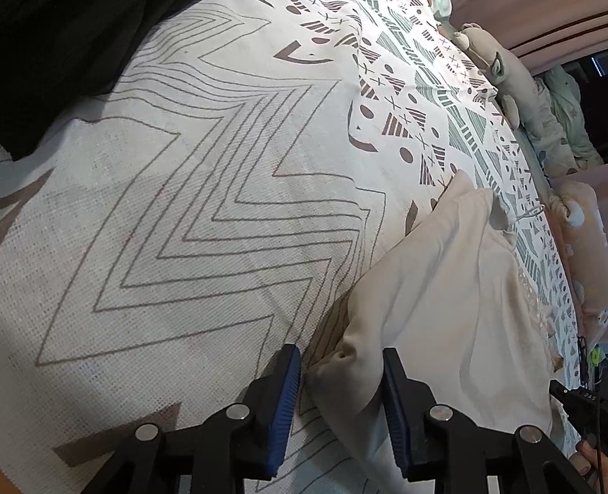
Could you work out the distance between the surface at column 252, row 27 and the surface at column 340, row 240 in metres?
0.155 m
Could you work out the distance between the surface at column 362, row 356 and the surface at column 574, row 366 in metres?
0.876 m
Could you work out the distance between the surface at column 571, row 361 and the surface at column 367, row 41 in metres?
0.854 m
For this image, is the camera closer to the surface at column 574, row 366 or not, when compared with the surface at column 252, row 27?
no
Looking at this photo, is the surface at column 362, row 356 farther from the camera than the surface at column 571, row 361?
no
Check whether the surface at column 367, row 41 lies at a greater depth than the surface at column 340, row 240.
yes
